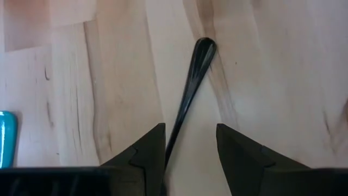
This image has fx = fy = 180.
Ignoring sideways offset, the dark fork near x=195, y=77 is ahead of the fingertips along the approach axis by 4 cm.
